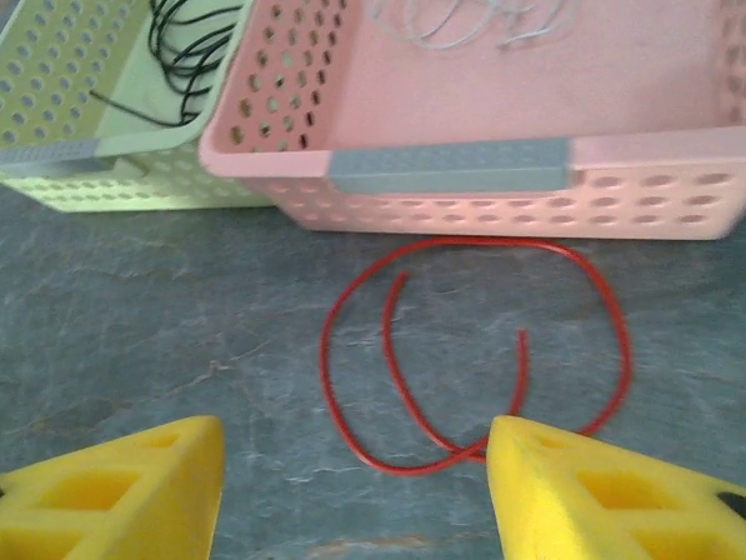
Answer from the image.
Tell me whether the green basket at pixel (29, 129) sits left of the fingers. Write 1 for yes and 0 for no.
1
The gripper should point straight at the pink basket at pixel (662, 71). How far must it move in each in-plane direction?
5.7 inches to the right, 2.0 inches up
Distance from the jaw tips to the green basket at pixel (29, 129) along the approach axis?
10.6 inches
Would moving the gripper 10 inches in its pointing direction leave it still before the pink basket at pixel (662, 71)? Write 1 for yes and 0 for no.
0
